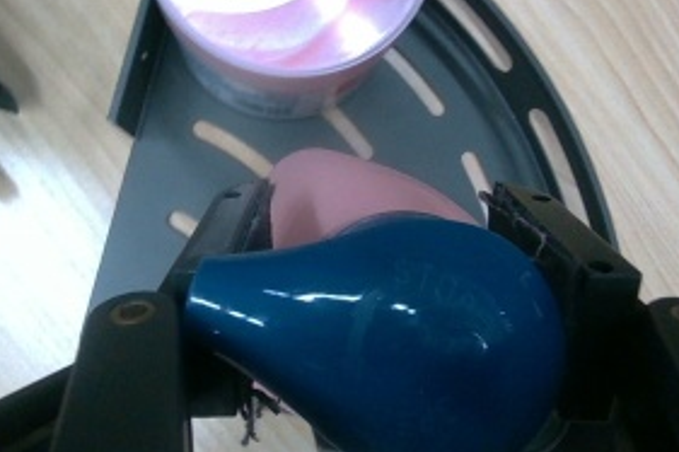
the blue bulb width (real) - 1.7 in
